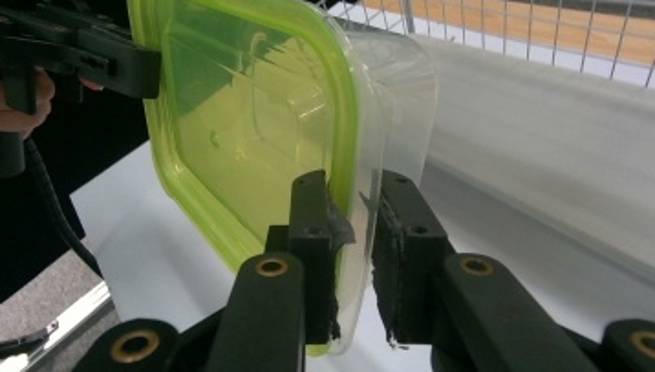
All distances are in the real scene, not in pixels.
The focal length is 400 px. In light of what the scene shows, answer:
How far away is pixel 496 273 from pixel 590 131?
1.033 feet

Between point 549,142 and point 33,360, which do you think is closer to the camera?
point 549,142

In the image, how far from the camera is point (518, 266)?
0.29m

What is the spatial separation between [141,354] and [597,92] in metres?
0.40

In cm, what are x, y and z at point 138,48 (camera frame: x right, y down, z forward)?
(-9.1, -6.6, 18.7)

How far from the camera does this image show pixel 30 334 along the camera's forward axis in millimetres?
1233

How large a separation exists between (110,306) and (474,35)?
133.9cm

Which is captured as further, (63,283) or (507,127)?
(63,283)

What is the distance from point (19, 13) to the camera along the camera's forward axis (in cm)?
19.0

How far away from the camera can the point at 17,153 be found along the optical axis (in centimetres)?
24.8

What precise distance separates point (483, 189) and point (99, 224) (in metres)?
0.42

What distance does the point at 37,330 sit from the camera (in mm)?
1241

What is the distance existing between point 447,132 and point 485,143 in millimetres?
37

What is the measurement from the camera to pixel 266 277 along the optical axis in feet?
0.22

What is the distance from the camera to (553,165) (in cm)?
31.3

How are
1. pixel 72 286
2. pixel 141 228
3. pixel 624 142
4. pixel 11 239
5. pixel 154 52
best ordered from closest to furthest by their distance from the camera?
pixel 154 52, pixel 624 142, pixel 141 228, pixel 11 239, pixel 72 286

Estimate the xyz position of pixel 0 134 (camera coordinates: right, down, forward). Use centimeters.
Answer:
(-20.0, -3.1, 23.4)

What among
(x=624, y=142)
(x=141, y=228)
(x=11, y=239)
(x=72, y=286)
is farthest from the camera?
(x=72, y=286)

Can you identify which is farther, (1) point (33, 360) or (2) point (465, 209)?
(1) point (33, 360)

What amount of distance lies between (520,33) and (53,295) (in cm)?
160.0

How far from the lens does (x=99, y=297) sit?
4.207 feet

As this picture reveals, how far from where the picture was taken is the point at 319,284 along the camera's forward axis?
7.7cm

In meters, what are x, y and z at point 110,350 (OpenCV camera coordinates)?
(-0.030, 0.022, 0.053)
